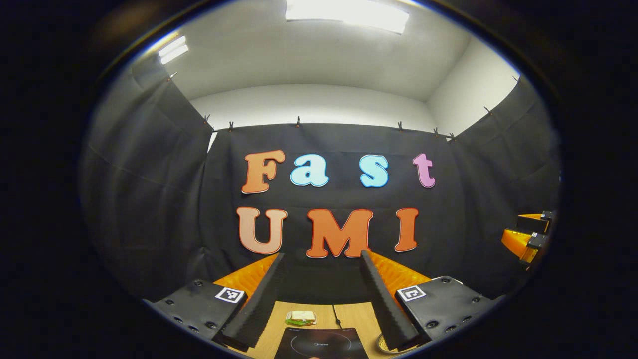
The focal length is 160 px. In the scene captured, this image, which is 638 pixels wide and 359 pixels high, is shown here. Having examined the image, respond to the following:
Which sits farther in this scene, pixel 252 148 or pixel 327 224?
pixel 252 148

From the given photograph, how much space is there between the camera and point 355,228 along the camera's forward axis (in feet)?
2.349

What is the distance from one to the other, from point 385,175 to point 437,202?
0.401m

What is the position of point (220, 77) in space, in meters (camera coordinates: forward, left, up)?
(1.592, 1.567, 1.867)

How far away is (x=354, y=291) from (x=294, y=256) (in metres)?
0.410

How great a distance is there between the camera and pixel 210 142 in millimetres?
968

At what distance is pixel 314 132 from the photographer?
0.977 meters

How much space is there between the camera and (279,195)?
798 mm

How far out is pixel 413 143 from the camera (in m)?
0.909

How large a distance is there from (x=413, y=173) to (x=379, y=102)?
169.1 cm

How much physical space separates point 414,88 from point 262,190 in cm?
262.5

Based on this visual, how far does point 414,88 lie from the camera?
169.0 cm

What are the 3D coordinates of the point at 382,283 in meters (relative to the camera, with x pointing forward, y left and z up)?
(0.083, -0.045, -0.083)

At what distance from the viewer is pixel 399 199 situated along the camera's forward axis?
0.761 meters

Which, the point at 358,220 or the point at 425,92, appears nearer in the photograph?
the point at 358,220

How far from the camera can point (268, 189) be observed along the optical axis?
81.2cm

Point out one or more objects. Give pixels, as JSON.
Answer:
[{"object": "induction cooktop", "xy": [319, 343]}, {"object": "sandwich", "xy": [300, 316]}]
